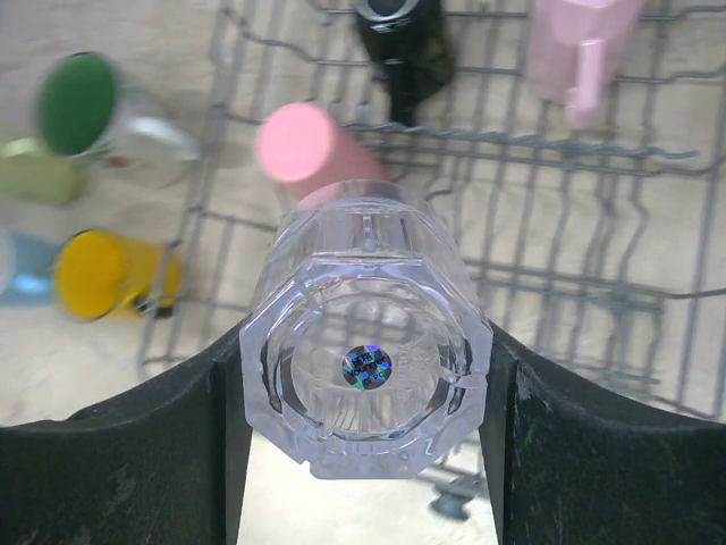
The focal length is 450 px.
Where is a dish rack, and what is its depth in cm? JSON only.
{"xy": [593, 250], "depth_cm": 38.8}
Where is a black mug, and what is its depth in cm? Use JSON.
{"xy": [404, 34], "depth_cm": 33.9}
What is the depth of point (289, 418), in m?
0.11
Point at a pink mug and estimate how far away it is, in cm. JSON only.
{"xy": [579, 36], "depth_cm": 31.6}
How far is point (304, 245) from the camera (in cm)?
12.4
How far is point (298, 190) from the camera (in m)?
0.33
